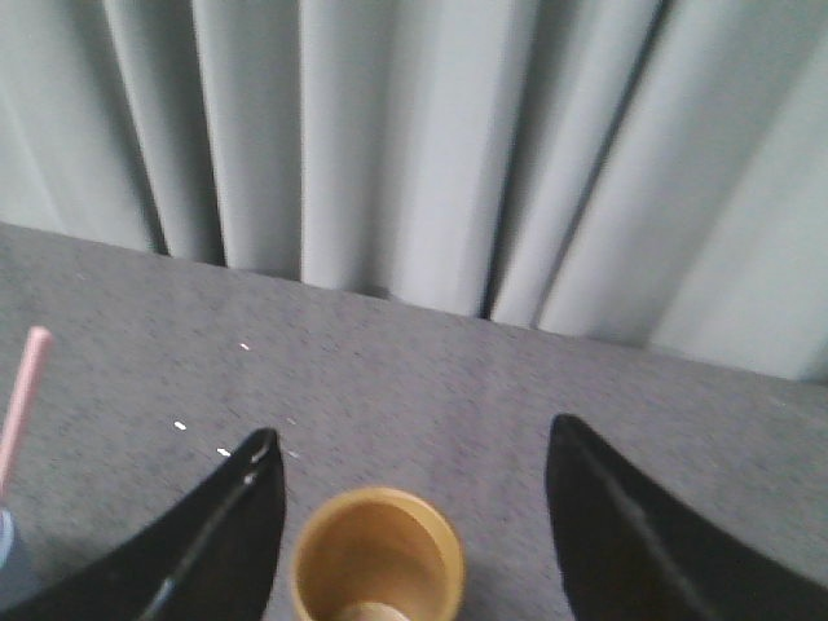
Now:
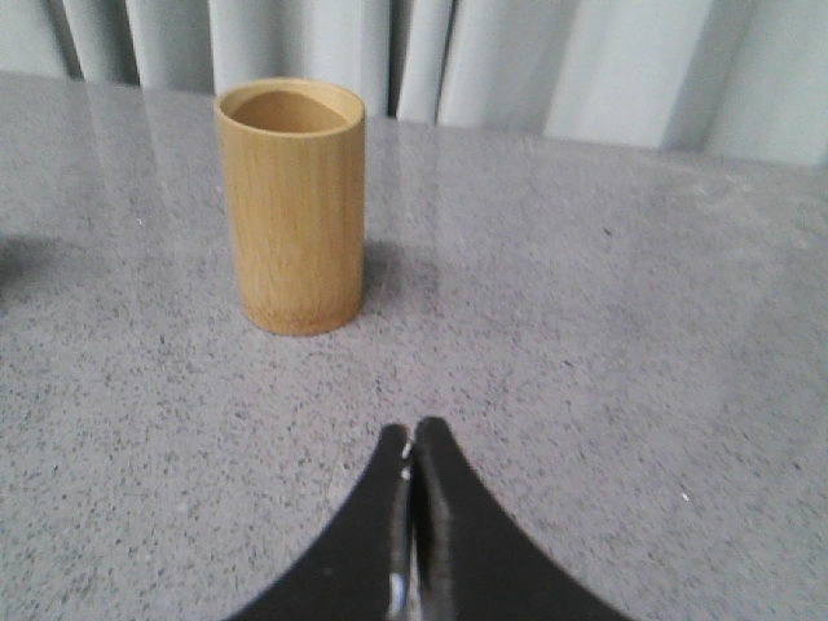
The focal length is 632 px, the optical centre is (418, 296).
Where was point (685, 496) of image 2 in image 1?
out of view
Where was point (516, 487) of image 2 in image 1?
out of view
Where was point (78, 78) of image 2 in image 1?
[164, 254]
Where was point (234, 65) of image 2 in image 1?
[323, 259]
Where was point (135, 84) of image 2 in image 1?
[220, 259]
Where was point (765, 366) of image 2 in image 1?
out of view
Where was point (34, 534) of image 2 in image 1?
out of view
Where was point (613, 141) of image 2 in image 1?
[739, 363]
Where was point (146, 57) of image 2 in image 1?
[233, 241]
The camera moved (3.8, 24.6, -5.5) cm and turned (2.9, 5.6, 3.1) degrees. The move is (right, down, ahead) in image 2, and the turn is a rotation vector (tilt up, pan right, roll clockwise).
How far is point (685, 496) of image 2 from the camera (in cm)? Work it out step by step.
Match in image 1: out of view, so can't triangulate
Depth ≈ 31.1 cm
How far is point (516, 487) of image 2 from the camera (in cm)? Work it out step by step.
Match in image 1: out of view, so can't triangulate
Depth ≈ 30.8 cm
